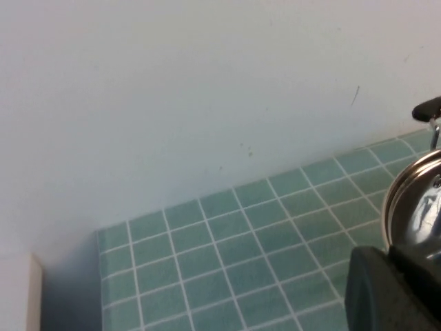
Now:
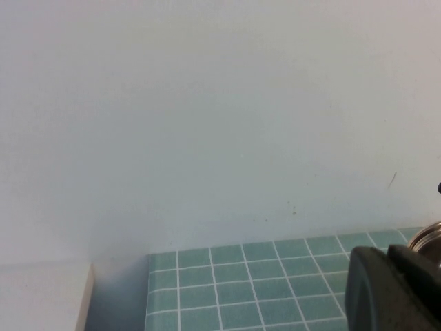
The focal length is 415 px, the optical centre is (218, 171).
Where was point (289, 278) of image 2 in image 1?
[255, 231]
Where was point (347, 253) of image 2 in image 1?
[315, 187]
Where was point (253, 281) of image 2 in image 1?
[216, 242]
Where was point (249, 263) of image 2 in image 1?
[209, 220]
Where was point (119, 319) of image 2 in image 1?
[83, 299]
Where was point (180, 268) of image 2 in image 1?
[133, 242]
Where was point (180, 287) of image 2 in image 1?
[137, 266]
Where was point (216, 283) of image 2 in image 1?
[176, 254]
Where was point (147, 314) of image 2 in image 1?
[103, 308]
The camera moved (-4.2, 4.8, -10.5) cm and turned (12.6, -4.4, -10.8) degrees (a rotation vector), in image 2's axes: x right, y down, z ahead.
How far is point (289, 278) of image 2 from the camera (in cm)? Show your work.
Match in image 1: (255, 231)
Lens distortion: small
With the camera's turn undone = (255, 231) rotated by (-12.6, 4.4, 10.8) degrees = (269, 339)
Parallax in y = 339 - 278 = 61 px
Pixels from centre = 339 - 171 = 168 px
Depth = (focal length × move down - pixels from centre × move ahead) / parallax = (415 × 4.8 - 168 × (-10.5)) / 61 = (1992 - (-1764)) / 61 = 3756 / 61 = 61.6 cm
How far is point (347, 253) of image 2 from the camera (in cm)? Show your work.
Match in image 1: (315, 187)
Lens distortion: small
With the camera's turn undone = (315, 187) rotated by (-12.6, 4.4, 10.8) degrees = (340, 304)
Parallax in y = 304 - 253 = 51 px
Pixels from centre = 304 - 171 = 133 px
Depth = (focal length × move down - pixels from centre × move ahead) / parallax = (415 × 4.8 - 133 × (-10.5)) / 51 = (1992 - (-1396.5)) / 51 = 3388.5 / 51 = 66.4 cm
